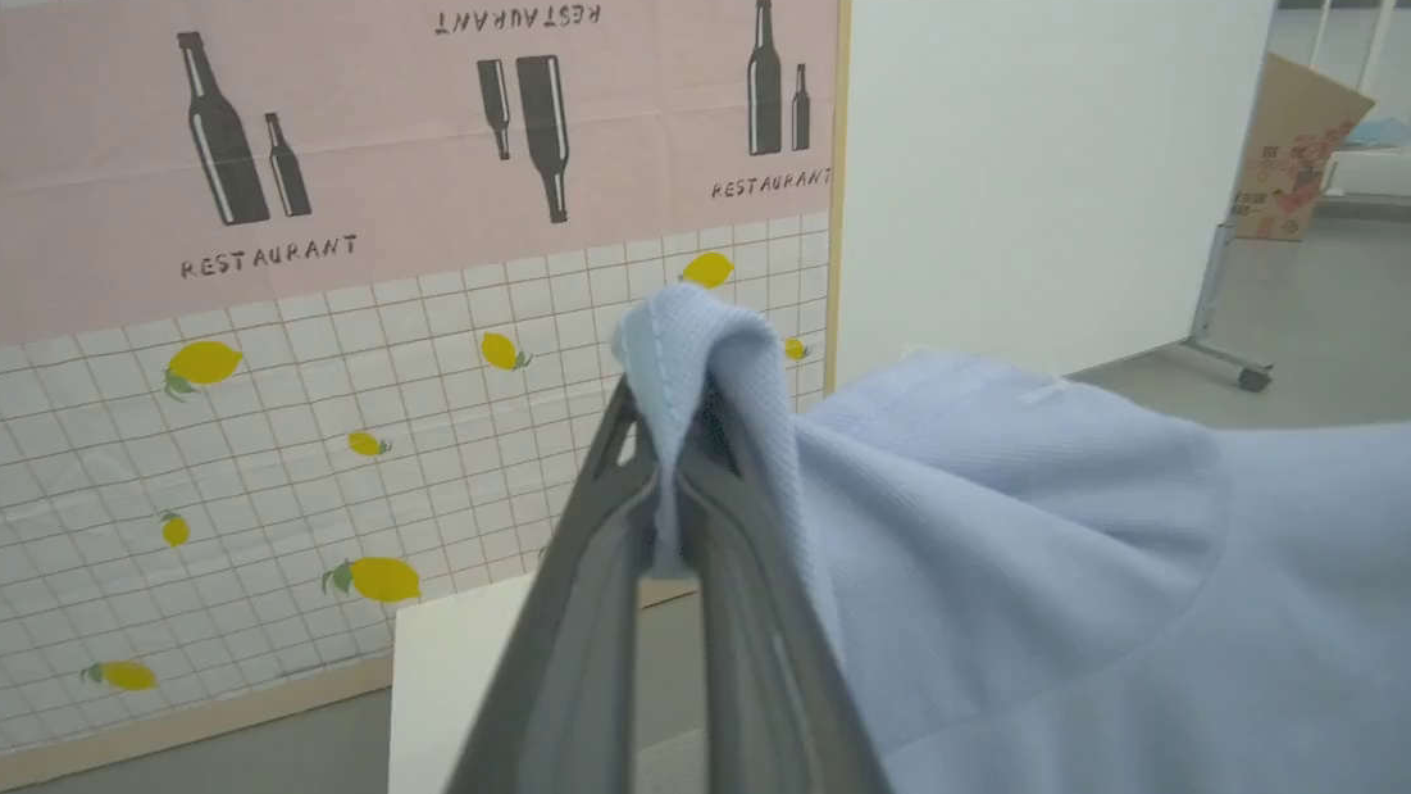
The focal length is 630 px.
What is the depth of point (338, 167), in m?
0.621
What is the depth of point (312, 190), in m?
0.620
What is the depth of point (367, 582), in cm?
80.8
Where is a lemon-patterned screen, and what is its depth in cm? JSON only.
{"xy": [245, 440], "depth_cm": 69.1}
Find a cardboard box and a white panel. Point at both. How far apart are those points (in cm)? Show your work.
Cardboard box: at (1296, 152), depth ≈ 183.1 cm
White panel: at (1052, 157), depth ≈ 112.1 cm
Gap in the image plane ≈ 129.4 cm
Depth gap = 183.1 − 112.1 = 71.0 cm
Straight-line distance = √(gap in the image plane² + depth gap²) = √(129.4² + 71.0²) = 147.6 cm
